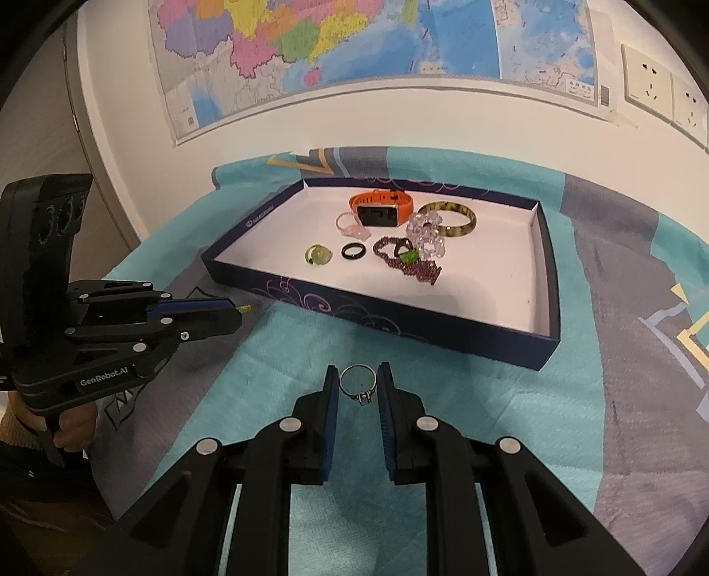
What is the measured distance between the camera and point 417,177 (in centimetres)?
34.9

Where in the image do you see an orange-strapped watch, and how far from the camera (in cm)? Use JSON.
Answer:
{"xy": [382, 208], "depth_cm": 25.2}

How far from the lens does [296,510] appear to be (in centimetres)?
10.7

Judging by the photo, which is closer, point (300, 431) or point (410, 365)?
point (300, 431)

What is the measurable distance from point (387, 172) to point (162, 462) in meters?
0.43

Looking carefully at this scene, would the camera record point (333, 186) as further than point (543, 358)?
Yes

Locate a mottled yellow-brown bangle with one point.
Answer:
(450, 217)

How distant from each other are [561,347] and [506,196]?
171 millimetres

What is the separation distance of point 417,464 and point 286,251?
9.40 inches

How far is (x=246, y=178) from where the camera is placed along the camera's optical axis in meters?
0.49

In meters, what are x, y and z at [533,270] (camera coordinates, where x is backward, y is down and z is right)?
(-0.194, -0.030, 0.150)

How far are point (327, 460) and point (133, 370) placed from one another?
9.7cm

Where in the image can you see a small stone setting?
[364,398]

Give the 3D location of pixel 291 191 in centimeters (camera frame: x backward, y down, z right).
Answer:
(-32.7, -15.1, -8.4)

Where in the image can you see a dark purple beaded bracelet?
[421, 268]

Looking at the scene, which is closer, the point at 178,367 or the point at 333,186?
the point at 178,367

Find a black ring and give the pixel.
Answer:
(353, 251)

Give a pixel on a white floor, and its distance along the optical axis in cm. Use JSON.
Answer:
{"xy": [487, 288], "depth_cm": 19.0}

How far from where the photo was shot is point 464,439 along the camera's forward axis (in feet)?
0.23

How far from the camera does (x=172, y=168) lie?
2.046 ft

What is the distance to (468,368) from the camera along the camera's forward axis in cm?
14.9

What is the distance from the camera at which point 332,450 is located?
0.253ft

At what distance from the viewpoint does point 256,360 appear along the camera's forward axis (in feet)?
0.59
